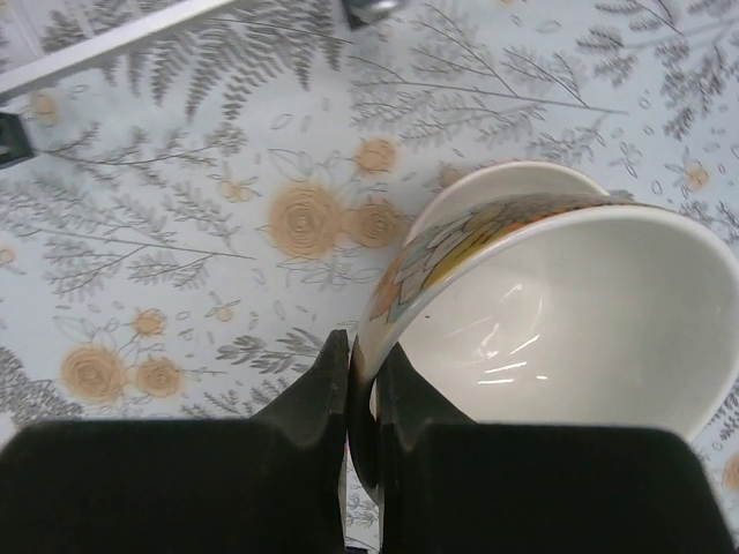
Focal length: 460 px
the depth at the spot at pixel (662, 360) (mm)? roughly 153 mm
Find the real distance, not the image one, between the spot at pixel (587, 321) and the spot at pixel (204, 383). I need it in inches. roughly 9.2 in
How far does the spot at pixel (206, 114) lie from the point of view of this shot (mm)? roughly 247 mm
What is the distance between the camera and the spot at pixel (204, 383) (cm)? roughly 29.5 cm
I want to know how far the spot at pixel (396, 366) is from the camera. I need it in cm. roughly 10.7 cm
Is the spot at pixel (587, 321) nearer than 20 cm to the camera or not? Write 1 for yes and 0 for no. 1
